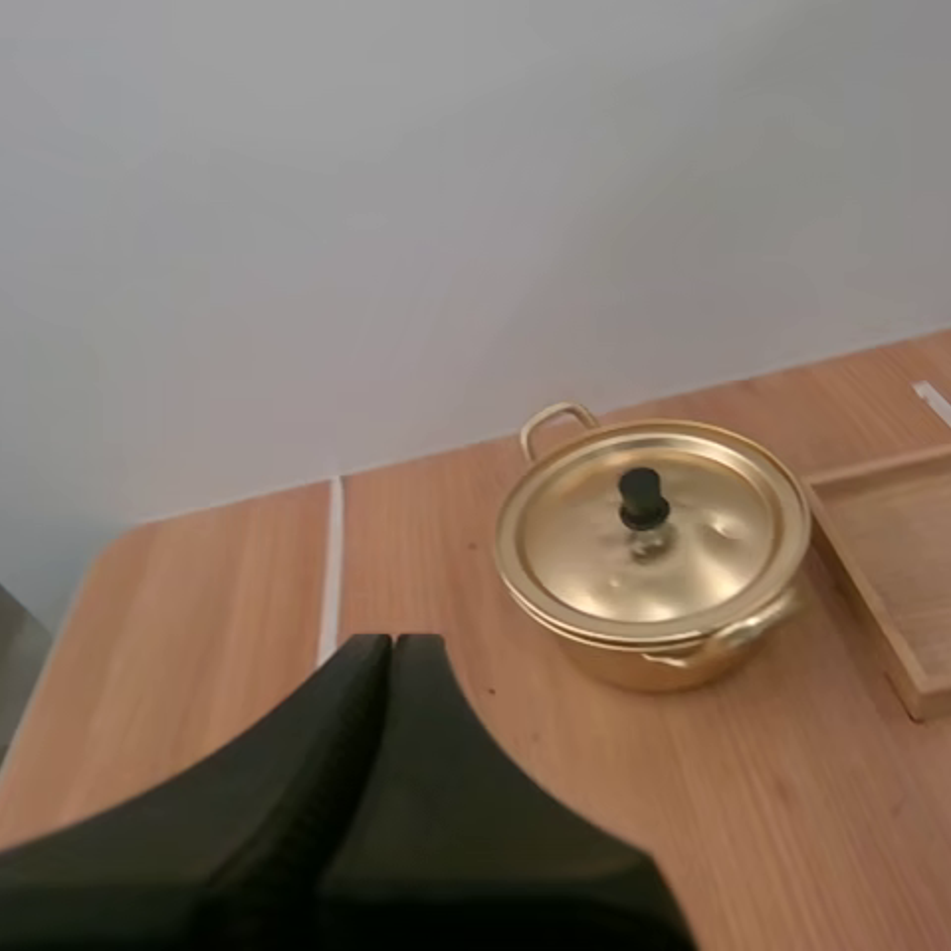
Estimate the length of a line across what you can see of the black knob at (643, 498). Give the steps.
True size ≈ 3.3 cm
Endpoints: (643, 468), (643, 529)
Size in the image = 529 − 468 = 61 px
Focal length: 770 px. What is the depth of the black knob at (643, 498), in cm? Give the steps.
Depth = focal length × true size ÷ size in the image = 770 × 3.3 ÷ 61 = 41.7 cm
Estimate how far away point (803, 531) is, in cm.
39.1
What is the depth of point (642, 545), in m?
0.408
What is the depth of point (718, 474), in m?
0.443
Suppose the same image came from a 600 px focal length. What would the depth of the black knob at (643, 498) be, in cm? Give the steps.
Depth = focal length × true size ÷ size in the image = 600 × 3.3 ÷ 61 = 32.5 cm
